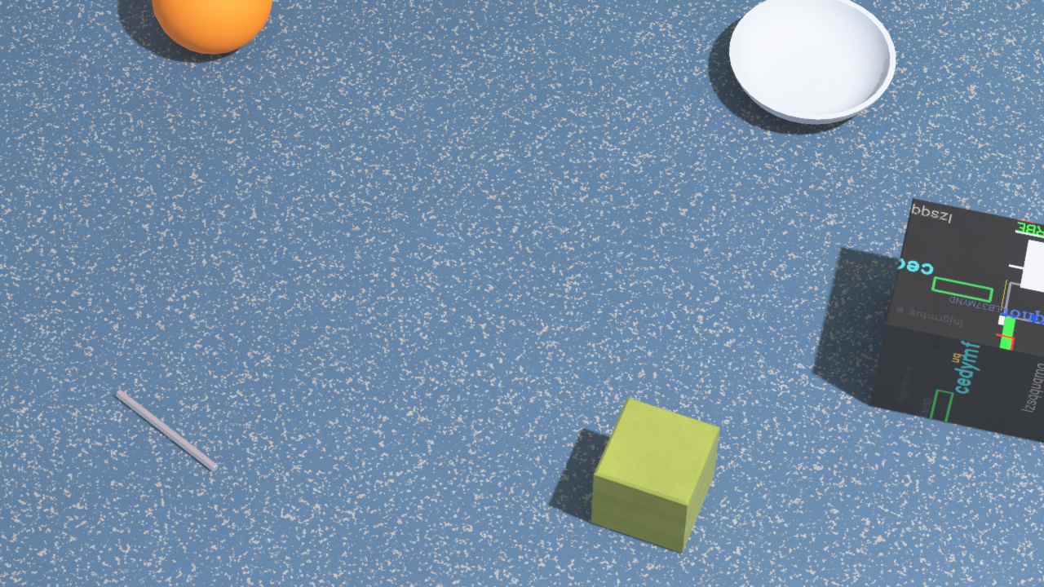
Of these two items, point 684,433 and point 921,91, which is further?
point 921,91

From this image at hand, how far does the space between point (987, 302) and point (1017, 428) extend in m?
0.07

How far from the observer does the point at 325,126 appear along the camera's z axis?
1.46 metres

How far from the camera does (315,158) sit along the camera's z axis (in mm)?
1452

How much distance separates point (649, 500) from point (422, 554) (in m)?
0.11

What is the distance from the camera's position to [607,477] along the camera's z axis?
4.220 ft

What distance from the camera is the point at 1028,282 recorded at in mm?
1319

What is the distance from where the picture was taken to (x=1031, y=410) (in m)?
1.33

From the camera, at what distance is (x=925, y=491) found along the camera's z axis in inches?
52.61

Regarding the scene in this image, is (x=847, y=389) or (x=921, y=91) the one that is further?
(x=921, y=91)

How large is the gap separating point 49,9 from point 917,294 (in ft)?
1.68

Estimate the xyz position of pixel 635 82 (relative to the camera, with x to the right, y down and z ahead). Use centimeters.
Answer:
(6.1, -11.3, 148.3)

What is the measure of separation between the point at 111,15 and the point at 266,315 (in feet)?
0.72

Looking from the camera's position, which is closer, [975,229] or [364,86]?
[975,229]

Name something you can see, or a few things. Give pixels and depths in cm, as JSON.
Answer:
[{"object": "block", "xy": [654, 474], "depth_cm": 128.6}]

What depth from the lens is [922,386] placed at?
4.395ft

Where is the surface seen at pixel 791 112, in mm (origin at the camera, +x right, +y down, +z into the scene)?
(141, -94, 1441)

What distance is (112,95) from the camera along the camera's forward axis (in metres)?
1.48
